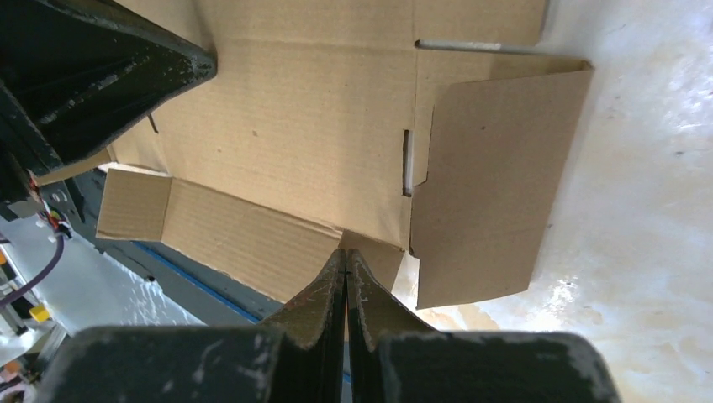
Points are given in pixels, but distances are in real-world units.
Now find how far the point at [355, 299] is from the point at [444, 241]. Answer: approximately 5.8 cm
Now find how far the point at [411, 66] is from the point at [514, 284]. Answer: approximately 9.4 cm
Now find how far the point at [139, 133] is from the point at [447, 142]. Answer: approximately 21.9 cm
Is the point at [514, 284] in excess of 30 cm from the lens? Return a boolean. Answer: false
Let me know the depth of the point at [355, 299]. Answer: approximately 9.1 cm
